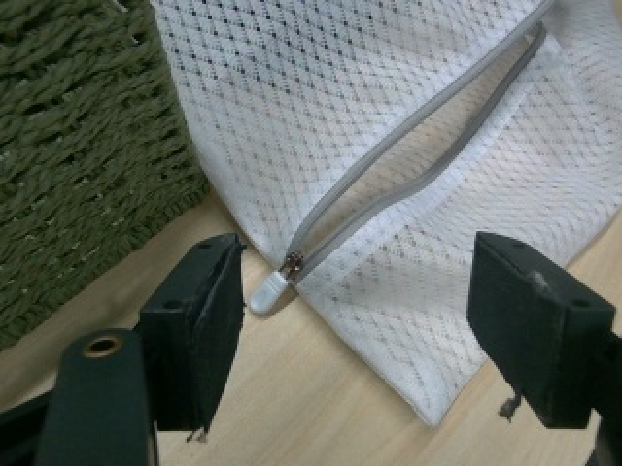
### Based on this photo, what's the distance between pixel (x=82, y=416) and pixel (x=341, y=435) in centimeters? Digits only.
11.9

### What's the range from the camera to the grey zipper at pixel (x=397, y=193) in centimeters? Digits only.
19.7

### How far off is pixel (x=341, y=435) from whoever took this picture in centimeters? Digits only.
15.3

### Is distance camera to pixel (x=82, y=416) smaller than 4cm?
No

### Given pixel (x=294, y=173) and pixel (x=175, y=96), return the one closer to the camera.
pixel (x=175, y=96)

